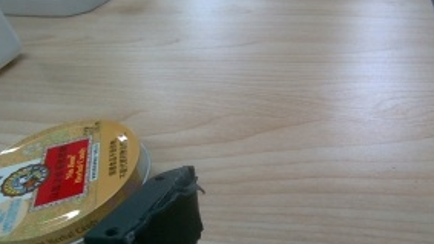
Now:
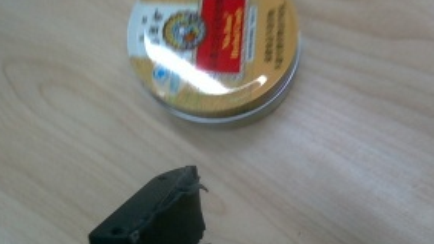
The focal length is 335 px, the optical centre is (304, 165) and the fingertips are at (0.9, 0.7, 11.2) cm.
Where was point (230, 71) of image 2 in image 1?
[72, 194]
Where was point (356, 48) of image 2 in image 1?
[212, 154]
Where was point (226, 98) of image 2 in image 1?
[68, 217]
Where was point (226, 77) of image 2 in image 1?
[68, 200]
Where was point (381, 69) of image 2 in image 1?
[238, 161]
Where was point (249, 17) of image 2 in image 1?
[92, 151]
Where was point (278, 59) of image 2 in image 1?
[122, 170]
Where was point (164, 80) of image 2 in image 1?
out of view
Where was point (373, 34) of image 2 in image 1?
[224, 141]
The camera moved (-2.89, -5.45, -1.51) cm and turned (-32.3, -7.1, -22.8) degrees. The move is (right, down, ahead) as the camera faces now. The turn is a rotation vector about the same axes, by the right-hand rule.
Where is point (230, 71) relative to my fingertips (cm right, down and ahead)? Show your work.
Same point in image 1: (72, 194)
Lens distortion: small
With the camera's turn undone = (72, 194) rotated by (32.3, 7.1, 22.8) degrees = (138, -100)
Disparity in y = -100 - 71 = -171 px
Pixels from centre = -100 - 165 = -265 px
Depth = (focal length * move down - pixels from centre * move ahead) / disparity = (335 * (-5.45) - (-265) * (-1.51)) / (-171) = (-1825.75 - 400.15) / (-171) = -2225.9 / (-171) = 13.0 cm
Right of the camera = (x - centre x) * depth / focal length = (230 - 304) * 13.0 / 335 = -2.9 cm
Down from the camera = (y - centre y) * depth / focal length = (71 - 165) * 13.0 / 335 = -3.6 cm
From the fingertips = (right, down, depth) - fingertips = (-2.9, -3.6, 13.0) - (0.9, 0.7, 11.2) = (-3.8, -4.3, 1.8) cm
Between the fingers? no
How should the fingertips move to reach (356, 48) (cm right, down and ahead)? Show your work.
Same point in image 1: (212, 154)
Lens distortion: small
With the camera's turn undone = (212, 154) rotated by (32.3, 7.1, 22.8) degrees = (296, -91)
Disparity in y = -91 - 48 = -139 px
Pixels from centre = -91 - 165 = -256 px
Depth = (focal length * move down - pixels from centre * move ahead) / disparity = (335 * (-5.45) - (-256) * (-1.51)) / (-139) = (-1825.75 - 386.56) / (-139) = -2212.31 / (-139) = 15.9 cm
Right of the camera = (x - centre x) * depth / focal length = (356 - 304) * 15.9 / 335 = 2.5 cm
Down from the camera = (y - centre y) * depth / focal length = (48 - 165) * 15.9 / 335 = -5.6 cm
From the fingertips = (right, down, depth) - fingertips = (2.5, -5.6, 15.9) - (0.9, 0.7, 11.2) = (1.6, -6.3, 4.7) cm
Between the fingers? no
